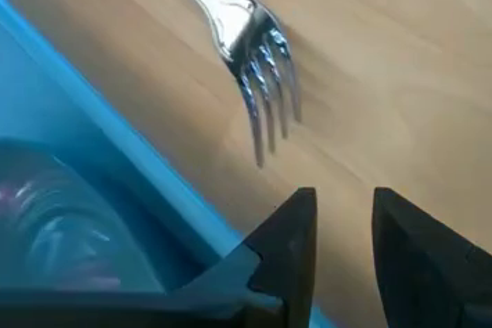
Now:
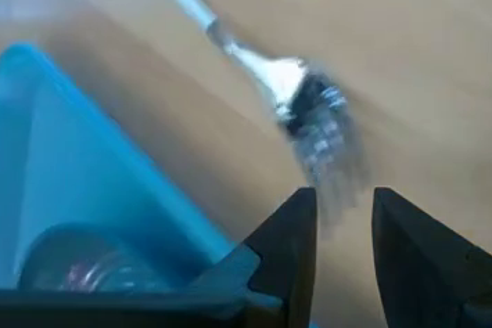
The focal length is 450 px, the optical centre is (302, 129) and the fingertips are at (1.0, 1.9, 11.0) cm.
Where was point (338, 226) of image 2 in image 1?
[270, 154]
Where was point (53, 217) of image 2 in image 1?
out of view
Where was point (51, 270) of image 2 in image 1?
out of view
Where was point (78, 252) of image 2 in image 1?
[8, 169]
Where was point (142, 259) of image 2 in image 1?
[78, 179]
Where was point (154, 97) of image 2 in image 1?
[97, 22]
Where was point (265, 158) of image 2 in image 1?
[205, 84]
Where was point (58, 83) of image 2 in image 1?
out of view
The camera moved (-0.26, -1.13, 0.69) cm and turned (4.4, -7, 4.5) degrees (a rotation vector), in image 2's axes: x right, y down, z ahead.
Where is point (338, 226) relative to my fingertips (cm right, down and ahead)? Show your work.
Same point in image 1: (270, 154)
Lens distortion: small
Corrected for the turn = (270, 154) rotated by (-4.4, 7, -4.5) degrees = (328, 189)
Disparity in y = 189 - 226 = -37 px
Pixels from centre = 189 - 129 = 60 px
Depth = (focal length * move down - pixels from centre * move ahead) / disparity = (450 * (-1.13) - 60 * 0.69) / (-37) = (-508.5 - 41.4) / (-37) = -549.9 / (-37) = 14.9 cm
Right of the camera = (x - centre x) * depth / focal length = (338 - 302) * 14.9 / 450 = 1.2 cm
Down from the camera = (y - centre y) * depth / focal length = (226 - 129) * 14.9 / 450 = 3.2 cm
From the fingertips = (right, down, depth) - fingertips = (1.2, 3.2, 14.9) - (1.0, 1.9, 11.0) = (0.2, 1.3, 3.9) cm
Between the fingers? no
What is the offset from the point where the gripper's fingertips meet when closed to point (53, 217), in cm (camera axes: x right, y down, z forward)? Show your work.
Same point in image 1: out of view, so can't triangulate
Depth by eye ~ 28.3 cm
Right of the camera ~ -15.8 cm
Down from the camera ~ 5.6 cm
From the fingertips = (right, down, depth) - fingertips = (-15.8, 5.6, 28.3) - (1.0, 1.9, 11.0) = (-16.8, 3.7, 17.3) cm
Between the fingers? no
